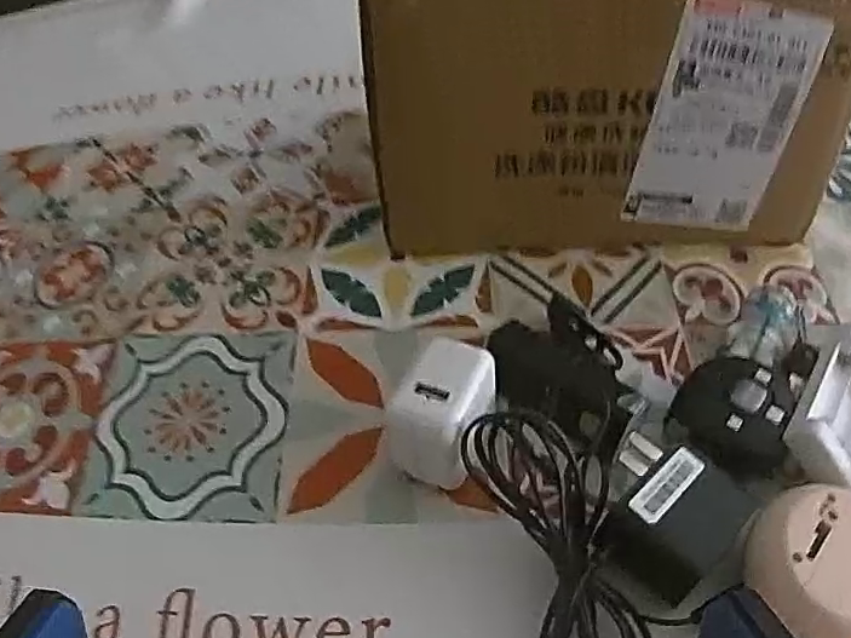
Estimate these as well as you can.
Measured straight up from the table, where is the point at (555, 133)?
78 millimeters
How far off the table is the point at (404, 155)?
68 millimeters
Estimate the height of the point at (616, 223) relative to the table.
21 millimeters
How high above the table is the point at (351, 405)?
0 millimeters
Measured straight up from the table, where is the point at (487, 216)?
29 millimeters
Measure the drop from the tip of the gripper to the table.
139 millimeters
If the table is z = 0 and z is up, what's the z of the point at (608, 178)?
50 millimeters
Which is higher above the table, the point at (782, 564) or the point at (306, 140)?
the point at (782, 564)
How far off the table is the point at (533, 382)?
19 millimeters
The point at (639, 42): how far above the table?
125 millimeters
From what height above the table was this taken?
264 millimeters
